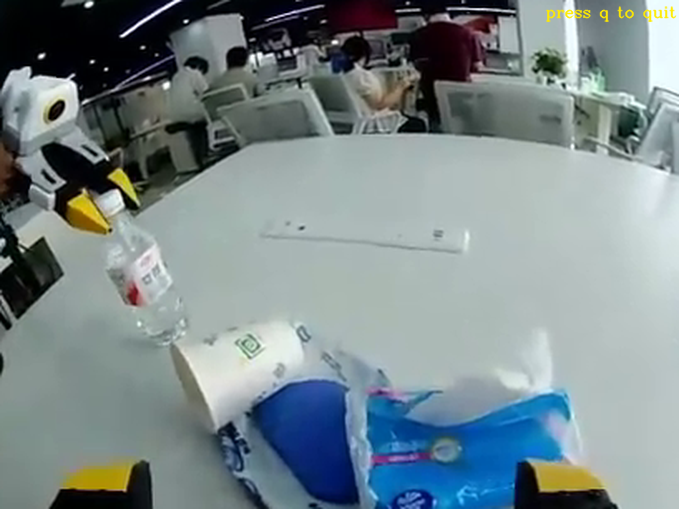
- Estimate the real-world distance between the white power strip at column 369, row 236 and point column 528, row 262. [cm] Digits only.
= 21.5
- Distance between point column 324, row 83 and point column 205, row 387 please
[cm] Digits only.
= 284.4
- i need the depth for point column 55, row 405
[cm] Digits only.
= 28.6
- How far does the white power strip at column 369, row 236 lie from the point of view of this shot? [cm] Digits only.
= 48.2
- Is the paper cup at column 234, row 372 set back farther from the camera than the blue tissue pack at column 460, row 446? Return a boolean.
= true
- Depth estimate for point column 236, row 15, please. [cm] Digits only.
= 452.4
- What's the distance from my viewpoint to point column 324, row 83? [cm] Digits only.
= 262.1
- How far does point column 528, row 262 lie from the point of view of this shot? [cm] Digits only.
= 38.6
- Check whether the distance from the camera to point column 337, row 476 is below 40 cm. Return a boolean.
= true
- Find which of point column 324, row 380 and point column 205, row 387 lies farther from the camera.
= point column 324, row 380
